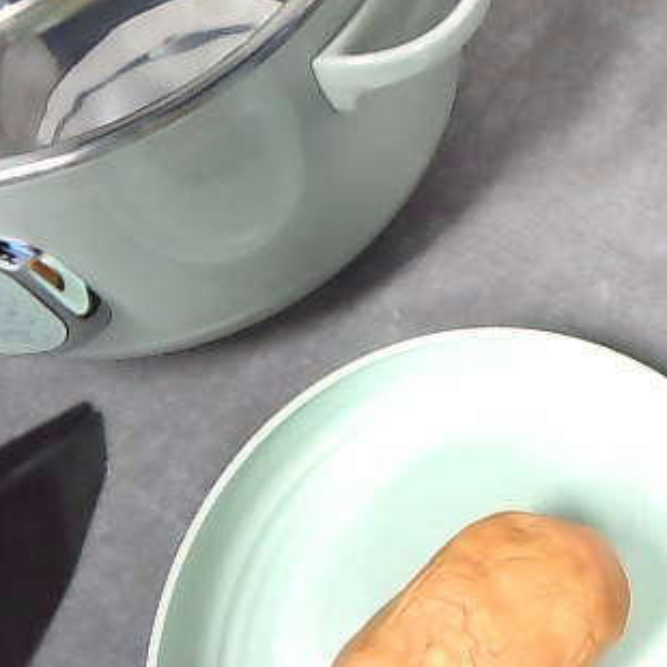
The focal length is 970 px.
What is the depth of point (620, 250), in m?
0.37
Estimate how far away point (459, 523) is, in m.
0.32
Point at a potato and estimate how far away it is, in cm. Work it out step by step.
Pixel: (485, 622)
Edge pixels: (375, 615), (627, 615)
Size in the image = 627 − 375 = 252 px
Actual size ≈ 6.8 cm
Distance from the camera = focal length × actual size ÷ size in the image = 970 × 6.8 ÷ 252 = 26.2 cm
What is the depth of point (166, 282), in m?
0.30
